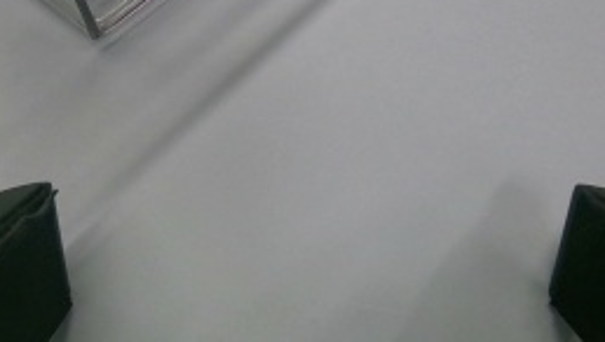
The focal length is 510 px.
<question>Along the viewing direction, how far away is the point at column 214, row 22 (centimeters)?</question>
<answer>12.6cm.</answer>
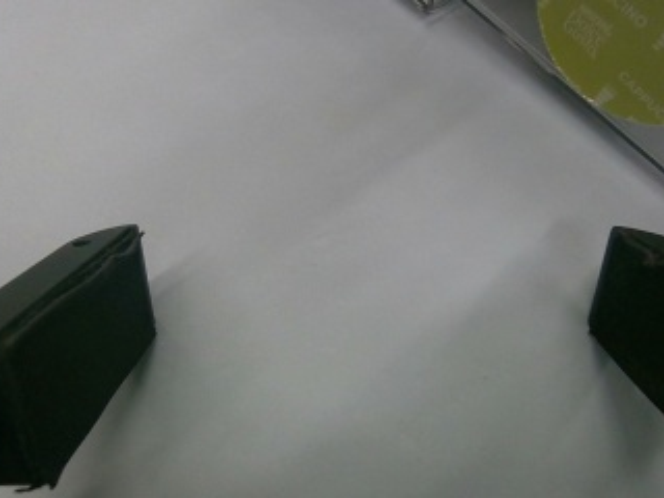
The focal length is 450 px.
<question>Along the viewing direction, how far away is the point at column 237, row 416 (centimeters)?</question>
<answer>9.1cm.</answer>
